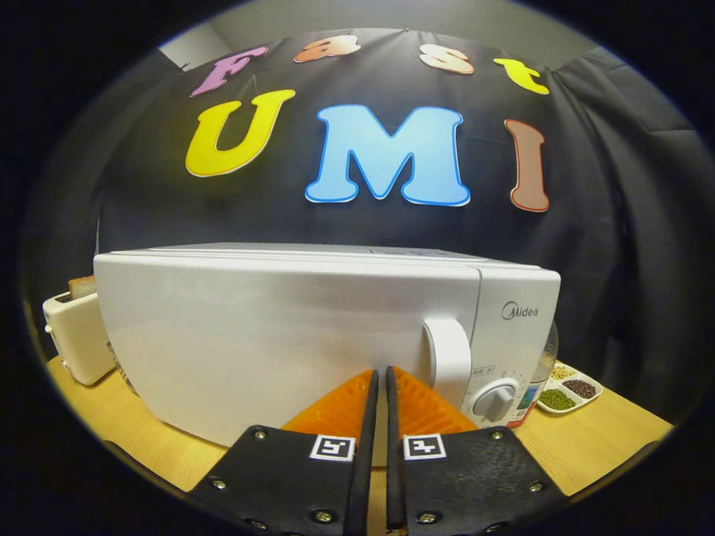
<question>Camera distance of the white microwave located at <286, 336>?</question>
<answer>13.3 cm</answer>
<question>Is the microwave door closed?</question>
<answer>Yes, it is closed.</answer>
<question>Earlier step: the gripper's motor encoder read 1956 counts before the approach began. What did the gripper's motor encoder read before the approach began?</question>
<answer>1956 counts</answer>
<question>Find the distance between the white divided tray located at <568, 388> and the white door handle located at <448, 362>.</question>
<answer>35.6 cm</answer>
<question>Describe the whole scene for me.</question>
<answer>A white microwave sits on a light wooden table, with a toaster on its left and a divided tray of small beans or grains on its right. Colourful cut-out letters hang on black cloth behind it. The two jaws of a gripper reach in from the bottom of the view.</answer>
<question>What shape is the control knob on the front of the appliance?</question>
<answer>The knob is round.</answer>
